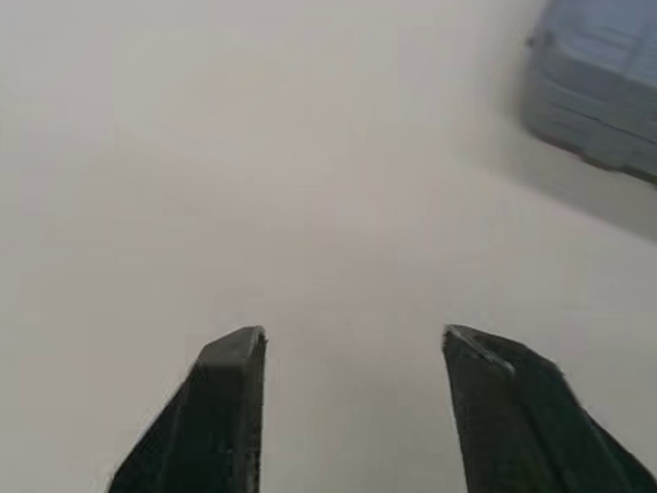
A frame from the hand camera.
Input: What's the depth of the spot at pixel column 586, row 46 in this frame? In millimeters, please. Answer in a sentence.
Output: From the lens, the spot at pixel column 586, row 46 is about 159 millimeters away.
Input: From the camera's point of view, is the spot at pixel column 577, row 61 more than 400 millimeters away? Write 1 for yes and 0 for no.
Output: 0
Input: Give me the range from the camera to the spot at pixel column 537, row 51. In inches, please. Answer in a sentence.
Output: The spot at pixel column 537, row 51 lies at roughly 6.8 inches from the camera.
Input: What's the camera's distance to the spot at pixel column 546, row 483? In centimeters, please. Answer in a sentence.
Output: In this image, the depth of the spot at pixel column 546, row 483 is roughly 6.0 centimeters.
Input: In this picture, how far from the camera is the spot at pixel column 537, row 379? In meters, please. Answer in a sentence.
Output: From the lens, the spot at pixel column 537, row 379 is about 0.071 meters away.
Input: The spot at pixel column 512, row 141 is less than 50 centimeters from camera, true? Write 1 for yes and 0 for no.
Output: 1
